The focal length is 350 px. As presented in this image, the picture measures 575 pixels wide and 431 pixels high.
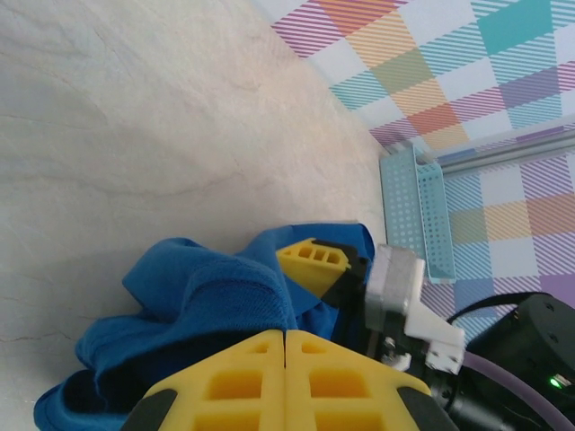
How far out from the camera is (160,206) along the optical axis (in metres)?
0.342

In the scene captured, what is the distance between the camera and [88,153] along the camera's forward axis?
0.295 m

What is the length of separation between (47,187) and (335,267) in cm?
22.9

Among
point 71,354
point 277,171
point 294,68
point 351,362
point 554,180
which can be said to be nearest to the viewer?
point 351,362

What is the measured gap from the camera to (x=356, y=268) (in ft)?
0.908

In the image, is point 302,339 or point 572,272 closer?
point 302,339

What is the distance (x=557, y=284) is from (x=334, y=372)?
2.860ft

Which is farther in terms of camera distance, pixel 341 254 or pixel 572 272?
pixel 572 272

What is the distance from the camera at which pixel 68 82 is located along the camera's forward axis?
0.292 m

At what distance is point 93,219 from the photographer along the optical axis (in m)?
0.290

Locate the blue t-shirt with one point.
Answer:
(211, 301)

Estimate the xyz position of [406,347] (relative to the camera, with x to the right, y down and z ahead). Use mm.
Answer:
(71, 75, 202)

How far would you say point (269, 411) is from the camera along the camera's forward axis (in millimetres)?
57

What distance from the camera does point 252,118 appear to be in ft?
1.550

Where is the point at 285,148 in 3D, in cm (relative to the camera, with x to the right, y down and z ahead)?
(0.4, -10.0, 52.0)

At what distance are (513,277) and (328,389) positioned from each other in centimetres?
87.4

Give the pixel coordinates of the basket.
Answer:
(422, 211)

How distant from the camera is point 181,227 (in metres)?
0.355

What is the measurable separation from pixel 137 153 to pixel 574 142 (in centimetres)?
88.5
